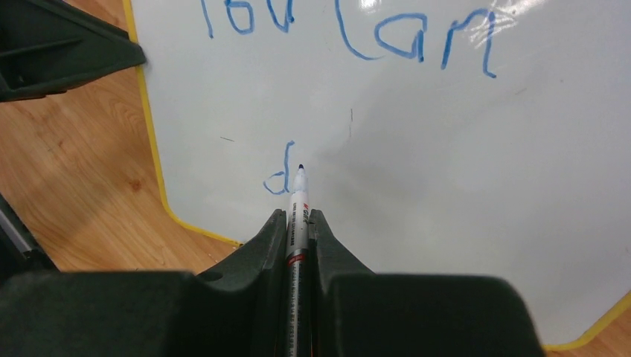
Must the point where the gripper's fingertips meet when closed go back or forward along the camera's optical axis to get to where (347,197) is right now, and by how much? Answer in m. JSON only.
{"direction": "forward", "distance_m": 0.072}

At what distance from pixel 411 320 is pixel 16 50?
0.870 feet

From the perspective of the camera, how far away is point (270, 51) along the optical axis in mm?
187

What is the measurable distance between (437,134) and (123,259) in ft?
1.070

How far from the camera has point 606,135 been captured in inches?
6.01

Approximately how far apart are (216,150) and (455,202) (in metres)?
0.168

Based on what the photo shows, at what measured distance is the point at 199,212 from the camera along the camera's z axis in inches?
11.00

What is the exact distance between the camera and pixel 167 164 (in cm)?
26.1

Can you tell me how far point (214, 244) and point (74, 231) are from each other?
16.7cm

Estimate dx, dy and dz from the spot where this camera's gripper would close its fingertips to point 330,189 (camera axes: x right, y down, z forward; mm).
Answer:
(18, -11, 74)

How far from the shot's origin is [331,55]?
176 mm

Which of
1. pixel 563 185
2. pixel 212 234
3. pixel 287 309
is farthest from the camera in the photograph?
pixel 212 234

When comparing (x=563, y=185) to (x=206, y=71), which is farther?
(x=206, y=71)

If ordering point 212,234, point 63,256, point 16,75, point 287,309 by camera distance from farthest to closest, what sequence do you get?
point 63,256 → point 212,234 → point 16,75 → point 287,309

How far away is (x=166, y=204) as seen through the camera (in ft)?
0.944

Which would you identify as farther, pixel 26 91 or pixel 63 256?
pixel 63 256

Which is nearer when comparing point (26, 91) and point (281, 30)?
point (281, 30)

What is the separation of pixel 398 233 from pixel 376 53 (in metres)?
0.120

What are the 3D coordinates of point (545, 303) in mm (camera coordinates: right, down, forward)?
(156, 85, 212)

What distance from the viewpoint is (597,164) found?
0.526 feet

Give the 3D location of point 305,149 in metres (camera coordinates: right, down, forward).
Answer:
(-0.005, -0.018, 0.213)

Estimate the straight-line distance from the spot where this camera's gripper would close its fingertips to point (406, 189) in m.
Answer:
0.086

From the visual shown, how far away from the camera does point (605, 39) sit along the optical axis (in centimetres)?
13.6

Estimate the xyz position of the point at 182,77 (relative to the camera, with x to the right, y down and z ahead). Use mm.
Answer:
(-88, -67, 215)

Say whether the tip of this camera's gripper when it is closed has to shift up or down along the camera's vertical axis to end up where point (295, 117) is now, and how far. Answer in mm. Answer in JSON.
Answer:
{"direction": "up", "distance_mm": 57}

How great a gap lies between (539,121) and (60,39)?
283 mm

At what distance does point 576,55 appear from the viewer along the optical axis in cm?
14.2
